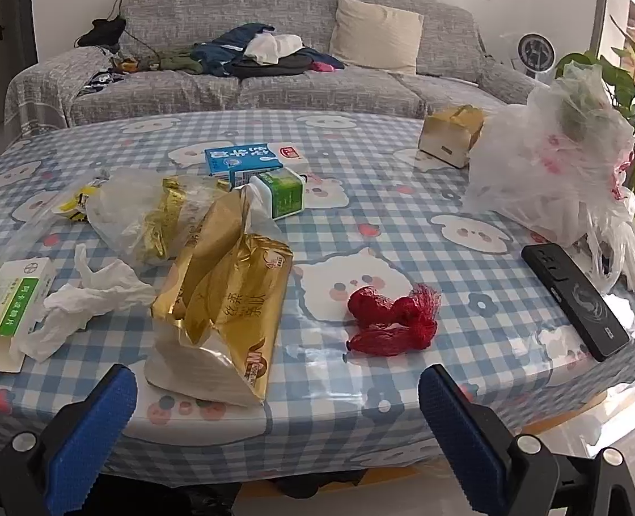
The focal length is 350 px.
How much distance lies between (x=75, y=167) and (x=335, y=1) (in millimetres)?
1568

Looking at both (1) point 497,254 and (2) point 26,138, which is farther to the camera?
(2) point 26,138

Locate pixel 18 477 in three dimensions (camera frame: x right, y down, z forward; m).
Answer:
(-0.060, 0.045, 0.041)

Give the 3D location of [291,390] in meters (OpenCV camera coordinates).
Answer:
(-0.016, 0.086, 0.215)

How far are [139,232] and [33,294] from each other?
110 mm

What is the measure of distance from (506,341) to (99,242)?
1.291 ft

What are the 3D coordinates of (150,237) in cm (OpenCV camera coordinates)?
(-13.4, -1.8, 26.0)

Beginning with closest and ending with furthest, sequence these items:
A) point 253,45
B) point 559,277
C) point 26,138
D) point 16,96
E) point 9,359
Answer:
point 9,359
point 559,277
point 26,138
point 16,96
point 253,45

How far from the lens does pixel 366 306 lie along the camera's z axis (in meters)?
0.26

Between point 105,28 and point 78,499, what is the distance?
193.7cm

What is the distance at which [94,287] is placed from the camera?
0.21 meters

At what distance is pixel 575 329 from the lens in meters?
0.28

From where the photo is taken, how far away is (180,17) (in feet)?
4.22

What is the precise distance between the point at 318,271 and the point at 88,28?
2.05 meters

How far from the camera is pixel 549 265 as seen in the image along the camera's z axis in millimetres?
335

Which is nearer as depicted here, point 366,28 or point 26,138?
point 26,138

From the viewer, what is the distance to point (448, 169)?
0.52 m

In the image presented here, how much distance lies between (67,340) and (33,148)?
20.89 inches

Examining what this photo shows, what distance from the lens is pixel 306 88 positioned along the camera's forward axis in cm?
107.3

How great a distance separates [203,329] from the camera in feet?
0.61

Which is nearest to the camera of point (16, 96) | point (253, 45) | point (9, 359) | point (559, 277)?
point (9, 359)

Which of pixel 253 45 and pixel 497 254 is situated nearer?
pixel 497 254

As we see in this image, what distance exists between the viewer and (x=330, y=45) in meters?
1.46
